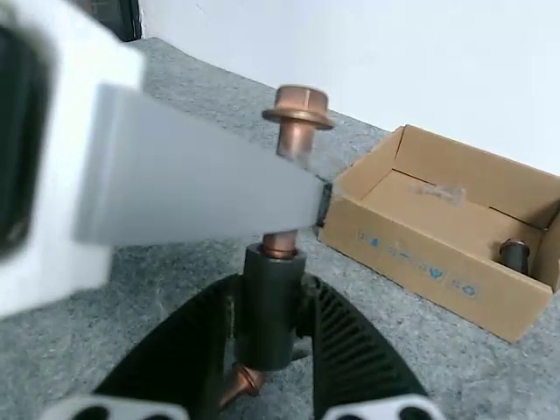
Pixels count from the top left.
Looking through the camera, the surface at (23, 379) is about 20 centimeters away.
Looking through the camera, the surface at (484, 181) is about 36 centimeters away.
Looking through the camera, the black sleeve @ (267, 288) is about 12 centimeters away.
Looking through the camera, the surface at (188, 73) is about 58 centimeters away.
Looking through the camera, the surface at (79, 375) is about 21 centimeters away.
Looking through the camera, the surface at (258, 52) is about 56 centimeters away.
